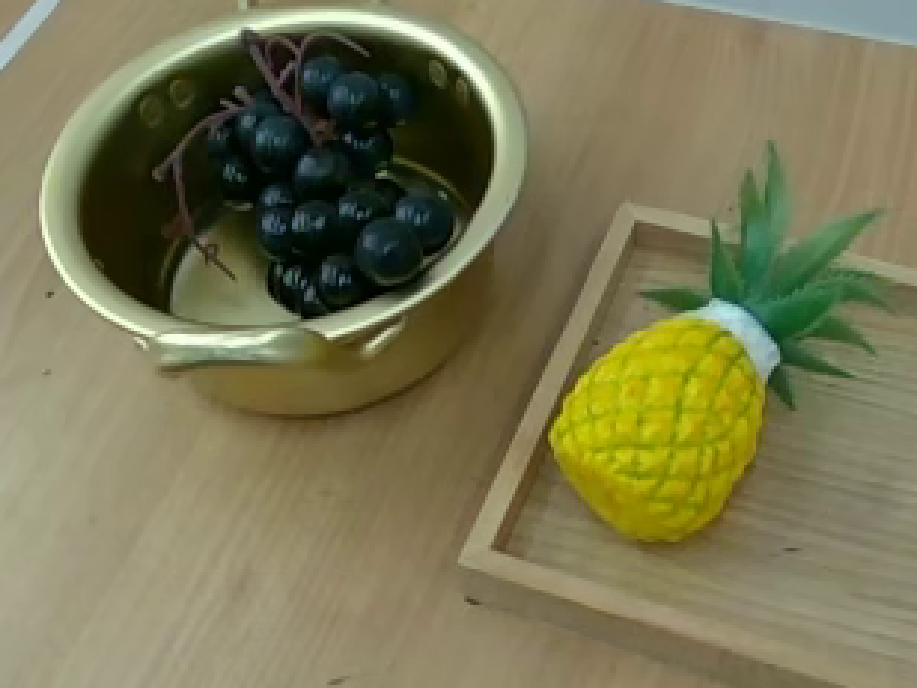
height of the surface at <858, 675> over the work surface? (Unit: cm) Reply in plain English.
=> Measured up from the work surface, the surface at <858, 675> is at 1.9 cm.
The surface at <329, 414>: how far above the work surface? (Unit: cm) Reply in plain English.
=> The surface at <329, 414> is 0.0 cm above the work surface.
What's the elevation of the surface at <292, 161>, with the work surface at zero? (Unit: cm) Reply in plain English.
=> The surface at <292, 161> is 5.5 cm above the work surface.
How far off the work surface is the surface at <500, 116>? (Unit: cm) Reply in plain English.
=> Measured up from the work surface, the surface at <500, 116> is at 6.8 cm.
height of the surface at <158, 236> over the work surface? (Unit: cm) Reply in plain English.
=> The surface at <158, 236> is 2.3 cm above the work surface.
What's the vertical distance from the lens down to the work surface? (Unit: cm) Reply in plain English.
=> The camera is 34.3 cm above the work surface.
